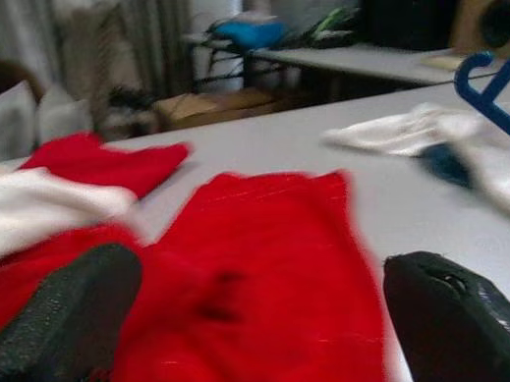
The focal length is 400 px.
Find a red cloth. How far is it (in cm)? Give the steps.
Position in the image: (77, 157)
Edge pixels: (32, 156), (172, 172)
Size in pixels = √((172 - 32)² + (172 - 156)²) = 141 px
Actual size ≈ 14.3 cm
Depth = focal length × actual size / size in pixels = 400 × 14.3 / 141 = 40.6 cm
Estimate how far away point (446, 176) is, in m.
0.412
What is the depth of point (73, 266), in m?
0.080
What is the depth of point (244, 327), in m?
0.184
